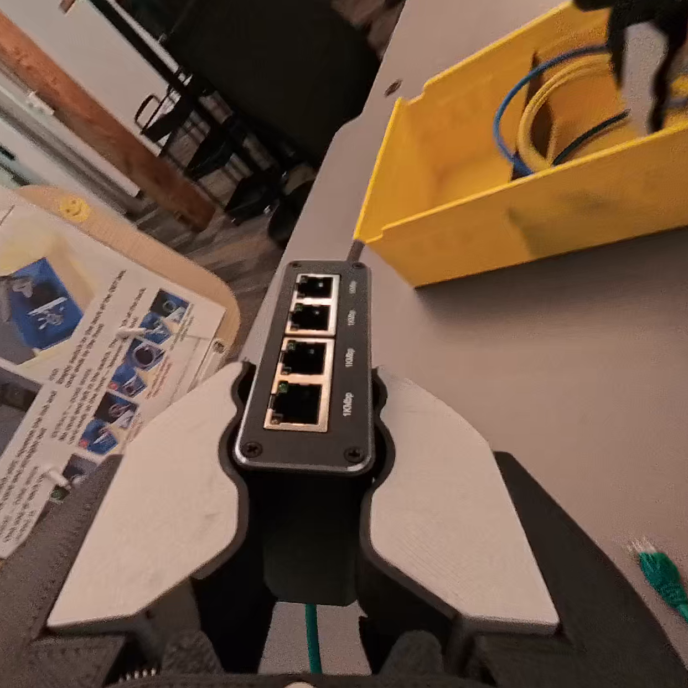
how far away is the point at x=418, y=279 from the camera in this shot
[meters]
Maybe 0.510 m.
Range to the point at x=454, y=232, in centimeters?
I'd estimate 43.5 cm.
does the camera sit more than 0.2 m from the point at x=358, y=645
yes
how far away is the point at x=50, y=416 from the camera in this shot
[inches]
I'd say 14.2 in.
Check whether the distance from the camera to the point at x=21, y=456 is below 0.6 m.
yes
